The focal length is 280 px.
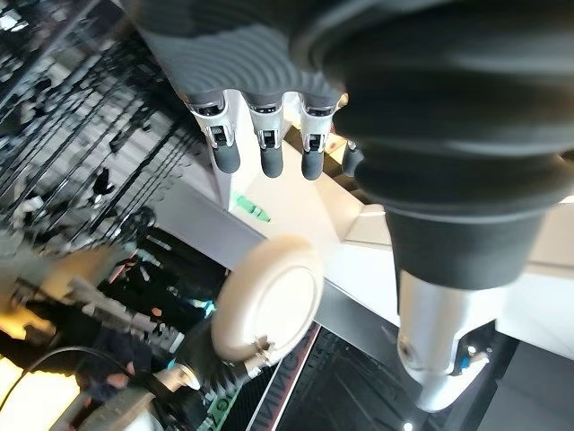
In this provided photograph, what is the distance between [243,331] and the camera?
332 mm

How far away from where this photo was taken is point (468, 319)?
10.3 cm

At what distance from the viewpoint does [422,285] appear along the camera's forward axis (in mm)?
98

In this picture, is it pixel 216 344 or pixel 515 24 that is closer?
pixel 515 24

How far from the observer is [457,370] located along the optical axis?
5.34 inches

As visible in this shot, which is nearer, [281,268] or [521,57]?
[521,57]

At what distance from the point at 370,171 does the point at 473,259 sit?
0.127 ft

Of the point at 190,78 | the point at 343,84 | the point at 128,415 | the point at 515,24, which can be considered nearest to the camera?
the point at 515,24

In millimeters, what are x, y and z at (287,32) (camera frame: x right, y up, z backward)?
(-1, 44, -62)

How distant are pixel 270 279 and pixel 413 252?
0.26m

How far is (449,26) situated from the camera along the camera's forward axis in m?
0.04

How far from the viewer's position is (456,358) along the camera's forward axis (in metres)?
0.13

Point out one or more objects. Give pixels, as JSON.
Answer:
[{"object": "plate", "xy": [269, 302]}]

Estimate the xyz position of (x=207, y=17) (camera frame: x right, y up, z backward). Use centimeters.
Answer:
(-2.0, 5.0, -6.5)

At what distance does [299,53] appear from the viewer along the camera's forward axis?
64mm

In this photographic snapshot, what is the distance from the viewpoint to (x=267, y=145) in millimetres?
170

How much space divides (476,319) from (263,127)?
13.2 cm
